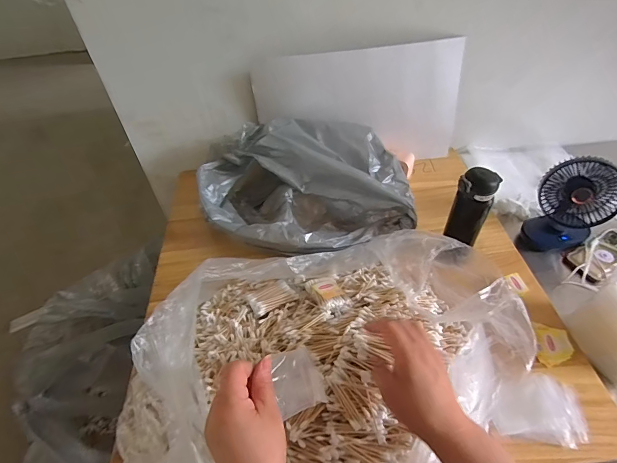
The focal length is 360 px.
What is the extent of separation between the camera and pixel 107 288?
3.735 feet

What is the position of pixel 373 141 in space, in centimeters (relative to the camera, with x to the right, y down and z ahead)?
(14.8, -20.5, 82.8)

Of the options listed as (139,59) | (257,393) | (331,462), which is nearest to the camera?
(257,393)

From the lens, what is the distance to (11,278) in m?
1.375

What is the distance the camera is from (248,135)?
81.5 cm

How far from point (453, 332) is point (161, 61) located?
812 millimetres

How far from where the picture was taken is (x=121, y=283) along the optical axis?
3.733 ft

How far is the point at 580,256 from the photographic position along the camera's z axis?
2.679 ft

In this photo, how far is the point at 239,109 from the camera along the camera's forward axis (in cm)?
89.7

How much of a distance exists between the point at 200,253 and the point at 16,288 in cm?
101.1

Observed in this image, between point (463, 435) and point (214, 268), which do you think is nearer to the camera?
point (463, 435)

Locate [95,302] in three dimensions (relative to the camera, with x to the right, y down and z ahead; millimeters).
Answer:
(-647, 215, 1105)

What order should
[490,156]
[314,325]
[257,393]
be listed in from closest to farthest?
[257,393]
[314,325]
[490,156]

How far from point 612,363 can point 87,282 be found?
4.489ft

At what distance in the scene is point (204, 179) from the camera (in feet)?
2.708

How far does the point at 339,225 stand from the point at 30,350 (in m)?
1.022

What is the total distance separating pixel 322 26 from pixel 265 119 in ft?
0.791

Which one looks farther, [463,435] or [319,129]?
[319,129]

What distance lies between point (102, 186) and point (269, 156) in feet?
4.095

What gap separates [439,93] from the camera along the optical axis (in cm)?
90.8

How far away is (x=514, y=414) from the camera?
55.6 centimetres

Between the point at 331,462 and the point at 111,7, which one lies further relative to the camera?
the point at 111,7

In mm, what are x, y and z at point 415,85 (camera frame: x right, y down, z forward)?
(262, -357, 892)
